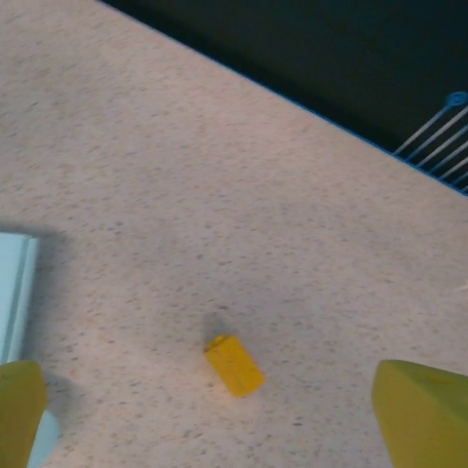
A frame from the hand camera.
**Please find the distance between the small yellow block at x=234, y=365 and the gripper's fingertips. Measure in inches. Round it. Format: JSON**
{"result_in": 7}

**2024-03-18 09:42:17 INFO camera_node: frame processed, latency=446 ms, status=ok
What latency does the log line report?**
The log line reports a latency of 446 ms.

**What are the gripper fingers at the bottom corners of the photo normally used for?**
grasping and picking things up

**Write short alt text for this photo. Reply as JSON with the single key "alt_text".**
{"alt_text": "A small yellow block on a pale speckled surface, with a dark object at the top right and yellow gripper fingers at the bottom corners."}

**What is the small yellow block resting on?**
a pale speckled surface

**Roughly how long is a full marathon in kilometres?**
about 42 km

